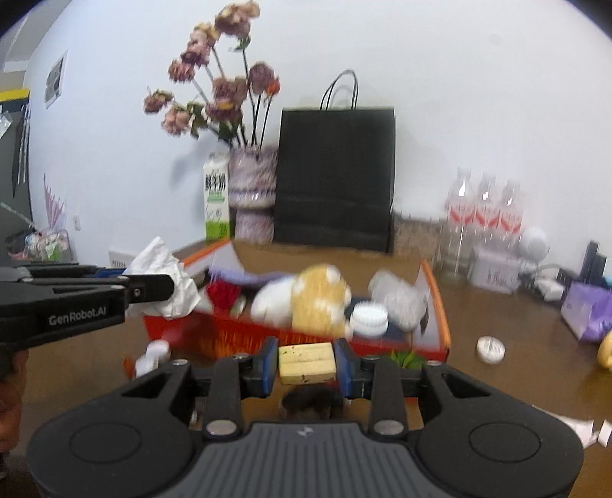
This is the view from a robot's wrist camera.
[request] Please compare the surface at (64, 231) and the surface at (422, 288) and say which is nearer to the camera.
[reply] The surface at (422, 288).
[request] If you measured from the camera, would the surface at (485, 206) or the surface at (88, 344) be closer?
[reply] The surface at (88, 344).
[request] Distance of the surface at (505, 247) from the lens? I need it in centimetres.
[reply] 52 cm.
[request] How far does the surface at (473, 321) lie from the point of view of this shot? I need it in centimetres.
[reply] 38 cm.
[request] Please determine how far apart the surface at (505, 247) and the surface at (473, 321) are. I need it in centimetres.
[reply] 27 cm.
